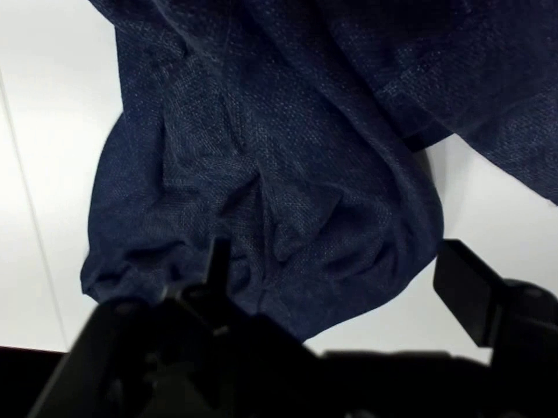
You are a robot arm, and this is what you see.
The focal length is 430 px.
Going straight from the cloth at (273,146) to the surface at (104,396) covers 0.31 m.
From the lens, the cloth at (273,146) is about 0.37 m away.
The estimated depth of the surface at (325,349) from the camera is 0.71 m.
Relative to the camera, the surface at (104,396) sits at a depth of 0.08 m.
Comparing the surface at (322,192) with the surface at (514,277), the nearer to the camera is the surface at (322,192).
Looking through the camera, the surface at (367,57) is about 0.34 m away.
Seen from the camera, the surface at (182,53) lies at a depth of 0.37 m.
The estimated depth of the surface at (225,235) from the camera is 0.50 m.
